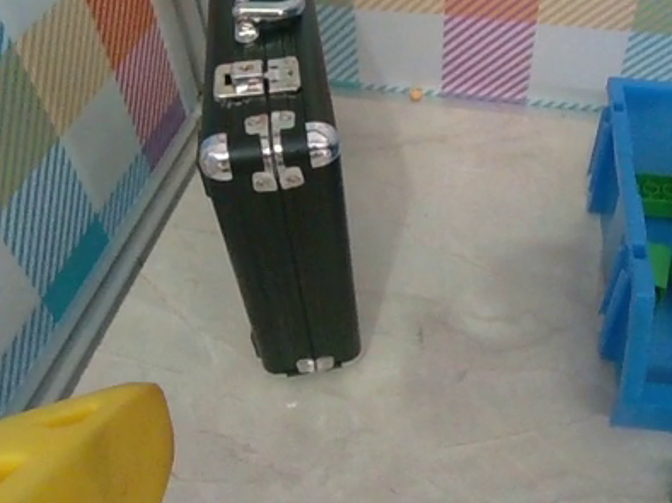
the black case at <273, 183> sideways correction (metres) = left by 0.073
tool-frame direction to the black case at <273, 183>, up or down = down
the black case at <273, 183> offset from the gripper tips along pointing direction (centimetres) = 20.8
